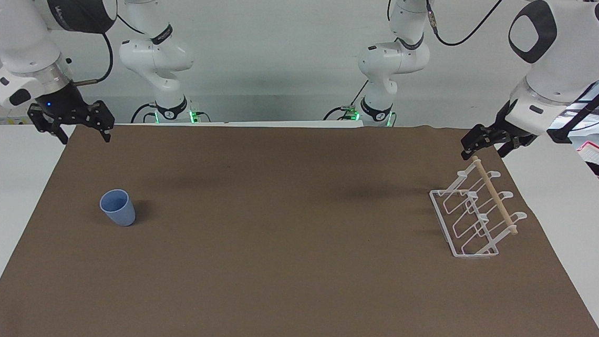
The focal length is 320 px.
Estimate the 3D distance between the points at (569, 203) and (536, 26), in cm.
83.0
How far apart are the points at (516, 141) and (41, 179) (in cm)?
134.7
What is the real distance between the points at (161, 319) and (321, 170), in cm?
67.9
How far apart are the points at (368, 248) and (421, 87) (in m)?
1.337
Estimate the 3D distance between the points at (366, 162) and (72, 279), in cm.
98.3
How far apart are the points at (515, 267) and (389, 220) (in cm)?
36.9
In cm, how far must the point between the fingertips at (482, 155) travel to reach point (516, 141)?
7.7
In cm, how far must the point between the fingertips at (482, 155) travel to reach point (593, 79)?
26.7
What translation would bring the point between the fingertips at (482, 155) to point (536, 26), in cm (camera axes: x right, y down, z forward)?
-5.3, -19.2, -22.0
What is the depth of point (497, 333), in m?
0.823
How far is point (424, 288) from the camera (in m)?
0.883
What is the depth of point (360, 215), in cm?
102.2
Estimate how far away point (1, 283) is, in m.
0.871
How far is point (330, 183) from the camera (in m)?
1.094
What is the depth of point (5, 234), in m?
0.956
